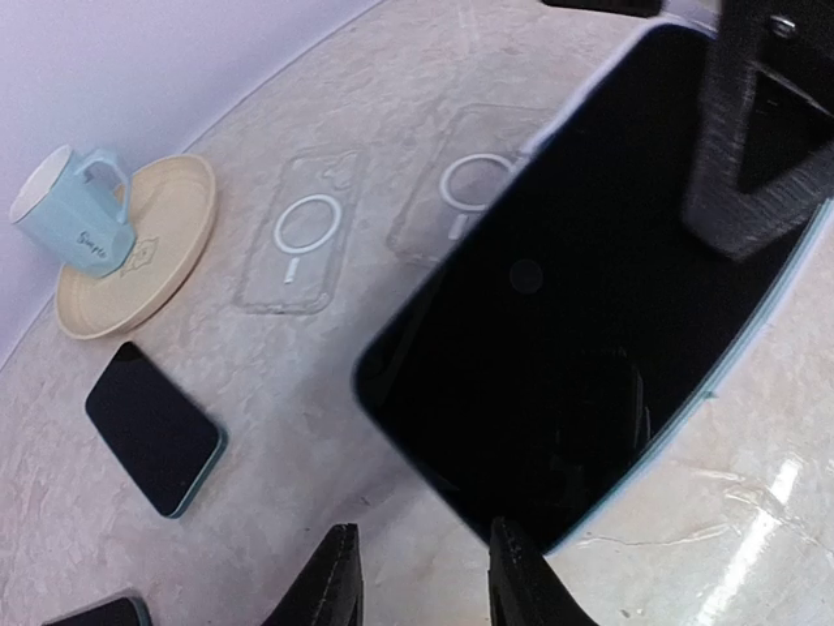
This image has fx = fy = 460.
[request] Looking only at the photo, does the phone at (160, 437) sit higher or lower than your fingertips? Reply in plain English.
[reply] The phone at (160, 437) is higher in the photo.
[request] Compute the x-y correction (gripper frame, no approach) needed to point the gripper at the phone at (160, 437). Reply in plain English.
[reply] To center the phone at (160, 437) on the tool axis, the gripper moves 6.7 inches to the left and 4.0 inches down.
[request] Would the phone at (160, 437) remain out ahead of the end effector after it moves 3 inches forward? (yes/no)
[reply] yes
